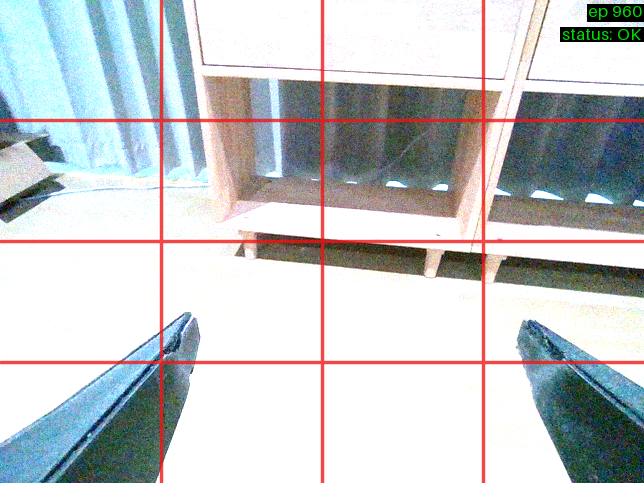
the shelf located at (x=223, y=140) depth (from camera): 89 centimeters.
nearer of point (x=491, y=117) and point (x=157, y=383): Point (x=157, y=383).
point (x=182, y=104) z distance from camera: 120 centimeters.
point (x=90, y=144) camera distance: 144 centimeters.
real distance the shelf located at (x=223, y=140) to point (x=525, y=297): 77 centimeters.
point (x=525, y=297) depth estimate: 92 centimeters.
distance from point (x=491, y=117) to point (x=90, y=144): 135 centimeters.
